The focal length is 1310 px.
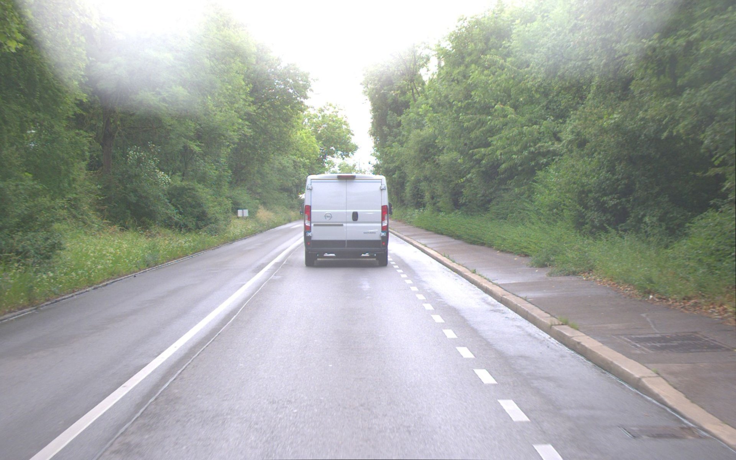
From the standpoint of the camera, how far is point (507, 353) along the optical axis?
1430 centimetres

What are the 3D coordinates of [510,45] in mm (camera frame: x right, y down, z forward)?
(4581, -5628, 41390)

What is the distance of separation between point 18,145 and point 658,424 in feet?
59.4

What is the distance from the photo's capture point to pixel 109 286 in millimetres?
27234

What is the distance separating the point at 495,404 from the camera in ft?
34.9

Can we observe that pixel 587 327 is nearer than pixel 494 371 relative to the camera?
No

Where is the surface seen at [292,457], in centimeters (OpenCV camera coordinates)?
(-46, 145, 829)

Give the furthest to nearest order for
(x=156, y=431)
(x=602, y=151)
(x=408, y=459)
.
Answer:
1. (x=602, y=151)
2. (x=156, y=431)
3. (x=408, y=459)

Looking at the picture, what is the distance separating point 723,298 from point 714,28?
4.03 m

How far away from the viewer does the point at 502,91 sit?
3947 centimetres

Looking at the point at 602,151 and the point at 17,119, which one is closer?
the point at 17,119

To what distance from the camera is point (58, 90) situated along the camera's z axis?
27.8 meters

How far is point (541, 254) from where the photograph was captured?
30019 millimetres

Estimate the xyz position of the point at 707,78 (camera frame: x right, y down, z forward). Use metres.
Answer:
(3.96, -1.70, 15.24)

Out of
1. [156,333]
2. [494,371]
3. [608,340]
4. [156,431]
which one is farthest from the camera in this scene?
[156,333]

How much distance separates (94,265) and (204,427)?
19.1 m

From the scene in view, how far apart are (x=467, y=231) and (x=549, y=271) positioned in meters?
20.1

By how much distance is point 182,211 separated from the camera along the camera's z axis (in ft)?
154

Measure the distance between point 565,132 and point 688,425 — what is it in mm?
25141

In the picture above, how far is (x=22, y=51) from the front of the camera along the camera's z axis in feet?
76.0

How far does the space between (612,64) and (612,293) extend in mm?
9279

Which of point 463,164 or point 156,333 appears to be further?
point 463,164

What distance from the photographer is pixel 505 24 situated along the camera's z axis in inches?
1654
